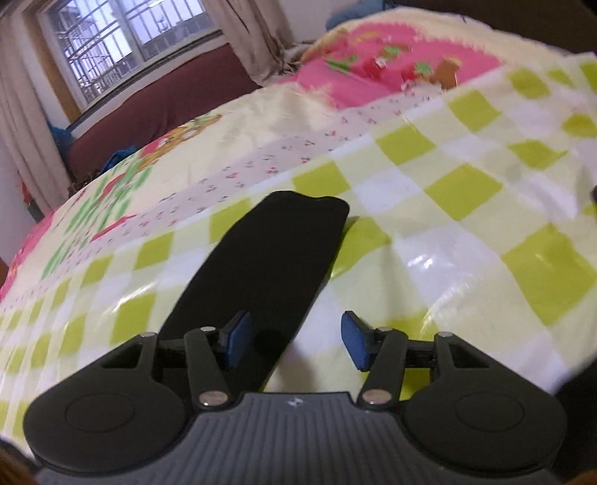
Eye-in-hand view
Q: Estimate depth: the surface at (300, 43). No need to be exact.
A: 161 centimeters.
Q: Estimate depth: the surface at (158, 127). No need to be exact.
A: 165 centimeters.
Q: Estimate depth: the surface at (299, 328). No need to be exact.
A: 18 centimeters.
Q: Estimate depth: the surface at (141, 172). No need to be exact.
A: 60 centimeters.
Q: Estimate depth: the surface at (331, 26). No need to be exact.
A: 81 centimeters.
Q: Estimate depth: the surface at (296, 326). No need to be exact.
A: 18 centimeters.
